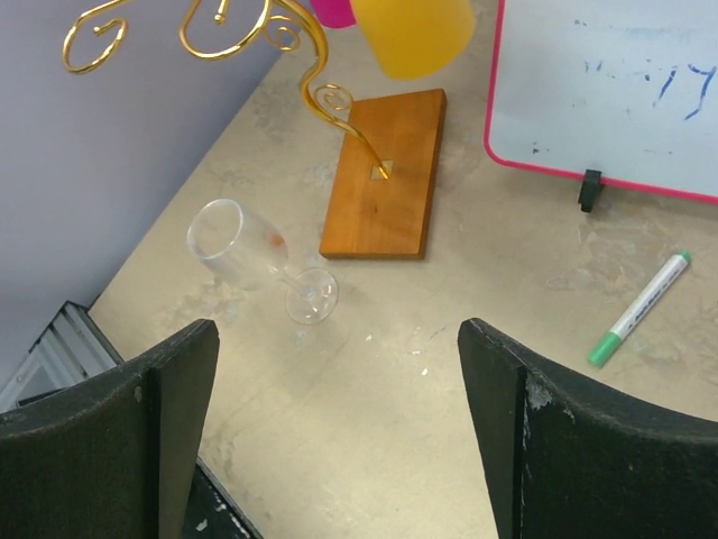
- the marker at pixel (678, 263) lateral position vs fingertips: right by 28.6cm
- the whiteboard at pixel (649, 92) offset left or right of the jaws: right by 24.9cm
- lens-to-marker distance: 40.8cm
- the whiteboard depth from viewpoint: 38.9cm
